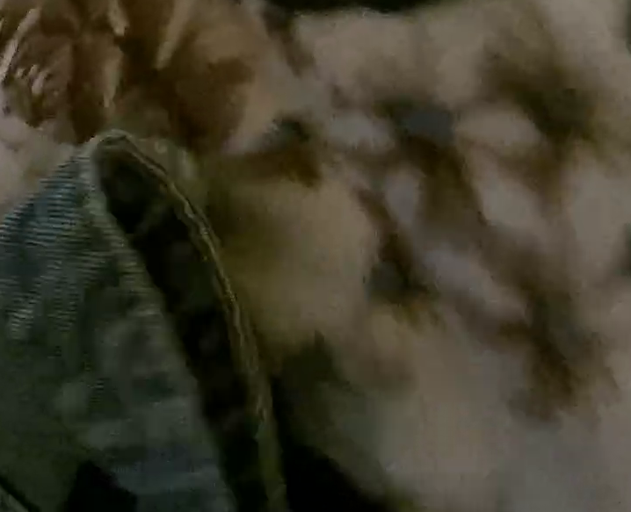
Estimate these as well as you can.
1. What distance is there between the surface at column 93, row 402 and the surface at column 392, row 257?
6.0cm
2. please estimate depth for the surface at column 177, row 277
9.2cm
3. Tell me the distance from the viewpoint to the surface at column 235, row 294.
10.4cm
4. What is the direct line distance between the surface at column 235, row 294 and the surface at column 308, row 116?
3.7cm
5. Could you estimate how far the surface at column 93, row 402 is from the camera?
9.2cm
